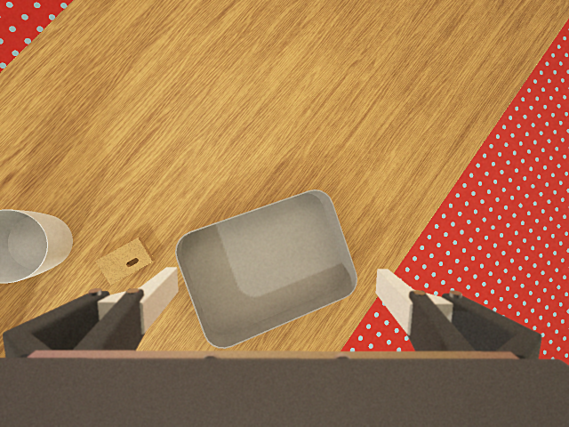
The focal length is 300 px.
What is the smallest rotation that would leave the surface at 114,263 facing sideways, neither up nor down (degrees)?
90°

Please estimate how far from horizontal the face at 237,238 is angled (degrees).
0°

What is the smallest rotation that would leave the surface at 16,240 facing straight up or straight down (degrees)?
0°

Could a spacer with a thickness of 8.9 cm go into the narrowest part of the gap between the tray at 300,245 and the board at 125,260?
nope

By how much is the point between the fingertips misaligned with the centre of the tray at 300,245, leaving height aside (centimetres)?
6.2 cm

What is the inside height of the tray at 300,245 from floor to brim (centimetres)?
5.0 cm

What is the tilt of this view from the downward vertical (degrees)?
11°

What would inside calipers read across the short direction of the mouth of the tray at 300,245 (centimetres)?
18.6 cm

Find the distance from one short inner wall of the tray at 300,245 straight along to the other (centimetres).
26.0 cm

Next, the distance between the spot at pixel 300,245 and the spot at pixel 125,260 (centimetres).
28.6 cm

